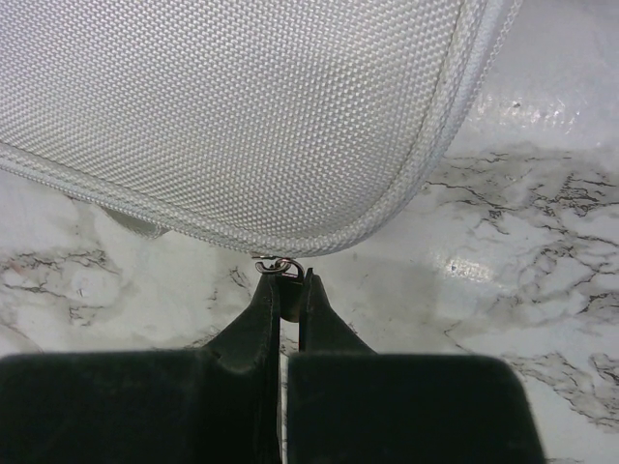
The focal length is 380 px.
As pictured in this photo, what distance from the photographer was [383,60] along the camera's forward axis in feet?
0.288

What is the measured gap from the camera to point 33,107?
10.5 cm

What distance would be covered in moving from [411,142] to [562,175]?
11.9 centimetres

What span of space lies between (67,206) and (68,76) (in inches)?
5.98

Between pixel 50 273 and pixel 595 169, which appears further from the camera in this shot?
pixel 50 273

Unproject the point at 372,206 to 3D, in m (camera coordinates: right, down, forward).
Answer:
(0.016, -0.007, 0.099)

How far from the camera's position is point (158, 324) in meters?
0.234

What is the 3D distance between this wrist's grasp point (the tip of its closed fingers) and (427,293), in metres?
0.081

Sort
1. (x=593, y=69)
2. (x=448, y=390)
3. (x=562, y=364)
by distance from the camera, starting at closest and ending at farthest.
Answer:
(x=448, y=390), (x=593, y=69), (x=562, y=364)

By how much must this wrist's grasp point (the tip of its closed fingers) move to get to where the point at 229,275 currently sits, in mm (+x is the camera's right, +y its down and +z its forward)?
(-41, 4, 67)

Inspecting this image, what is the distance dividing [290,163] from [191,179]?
27 millimetres

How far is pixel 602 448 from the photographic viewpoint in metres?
0.198

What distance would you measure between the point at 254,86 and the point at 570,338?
0.192 meters

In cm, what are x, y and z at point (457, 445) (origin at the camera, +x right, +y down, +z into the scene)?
(1.1, 1.6, 2.9)

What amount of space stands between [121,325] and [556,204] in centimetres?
25.4

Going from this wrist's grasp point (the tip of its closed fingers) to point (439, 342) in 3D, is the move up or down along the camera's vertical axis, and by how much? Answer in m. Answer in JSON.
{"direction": "down", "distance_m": 0.038}

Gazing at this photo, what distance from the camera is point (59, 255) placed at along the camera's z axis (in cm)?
23.6

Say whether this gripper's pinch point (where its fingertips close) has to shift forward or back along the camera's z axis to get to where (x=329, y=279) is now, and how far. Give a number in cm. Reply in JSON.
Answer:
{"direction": "forward", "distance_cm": 5.5}

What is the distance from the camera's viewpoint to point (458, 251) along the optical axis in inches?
7.38

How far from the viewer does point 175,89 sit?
0.316 feet

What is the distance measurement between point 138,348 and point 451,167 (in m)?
0.215

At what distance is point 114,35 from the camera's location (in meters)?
0.096

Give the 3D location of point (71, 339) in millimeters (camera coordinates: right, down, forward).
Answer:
(-161, 71, 251)

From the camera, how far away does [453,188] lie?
18.1 centimetres

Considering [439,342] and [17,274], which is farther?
[17,274]

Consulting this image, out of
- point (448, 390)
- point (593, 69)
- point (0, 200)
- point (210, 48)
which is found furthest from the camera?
point (0, 200)
